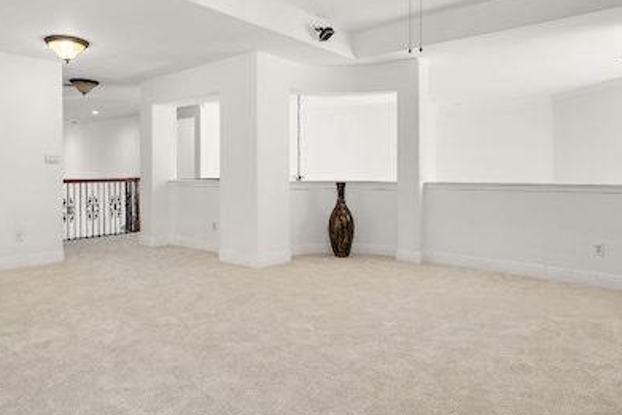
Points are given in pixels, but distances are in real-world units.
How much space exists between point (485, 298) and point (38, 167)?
5.34 m

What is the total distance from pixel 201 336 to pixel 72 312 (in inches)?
50.4

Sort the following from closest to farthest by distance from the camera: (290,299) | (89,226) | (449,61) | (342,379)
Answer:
(342,379)
(290,299)
(449,61)
(89,226)

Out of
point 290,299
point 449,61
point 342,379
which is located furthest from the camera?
point 449,61

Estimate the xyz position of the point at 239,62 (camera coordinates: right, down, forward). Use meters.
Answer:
(-0.91, -1.82, 5.51)

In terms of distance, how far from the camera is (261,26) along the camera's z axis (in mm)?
4386

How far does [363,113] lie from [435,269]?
575 centimetres

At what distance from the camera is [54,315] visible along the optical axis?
11.7 ft

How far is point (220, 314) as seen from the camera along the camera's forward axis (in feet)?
12.2

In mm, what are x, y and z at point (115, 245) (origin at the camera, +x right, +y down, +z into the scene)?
(-3125, 596, 7029)

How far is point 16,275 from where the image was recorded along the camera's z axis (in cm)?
490

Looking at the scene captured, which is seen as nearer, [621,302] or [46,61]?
[621,302]

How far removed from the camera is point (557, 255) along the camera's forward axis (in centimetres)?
522

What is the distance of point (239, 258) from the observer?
5.65 metres

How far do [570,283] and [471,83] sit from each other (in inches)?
165

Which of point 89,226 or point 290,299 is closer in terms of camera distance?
point 290,299

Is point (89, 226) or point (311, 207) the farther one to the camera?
point (89, 226)

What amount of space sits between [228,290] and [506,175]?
319 inches

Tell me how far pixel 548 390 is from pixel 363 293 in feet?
6.58

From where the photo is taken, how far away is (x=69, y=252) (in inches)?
256

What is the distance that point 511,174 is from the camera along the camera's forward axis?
10499 mm

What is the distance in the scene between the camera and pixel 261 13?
14.3 ft

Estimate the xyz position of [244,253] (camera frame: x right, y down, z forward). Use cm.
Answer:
(-84, 56, 561)
